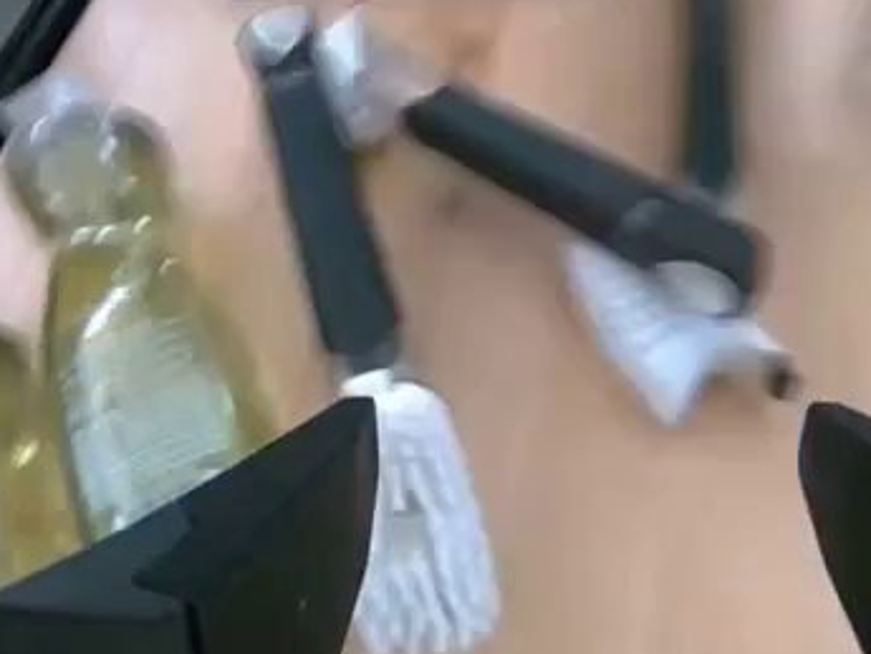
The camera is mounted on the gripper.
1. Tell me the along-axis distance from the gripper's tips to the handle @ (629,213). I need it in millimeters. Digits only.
181
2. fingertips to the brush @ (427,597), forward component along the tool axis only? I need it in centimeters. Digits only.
11.4
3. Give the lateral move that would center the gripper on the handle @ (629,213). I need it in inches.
1.1 right
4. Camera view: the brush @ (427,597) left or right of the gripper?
left
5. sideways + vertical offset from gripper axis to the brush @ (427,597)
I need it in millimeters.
39 left, then 116 down
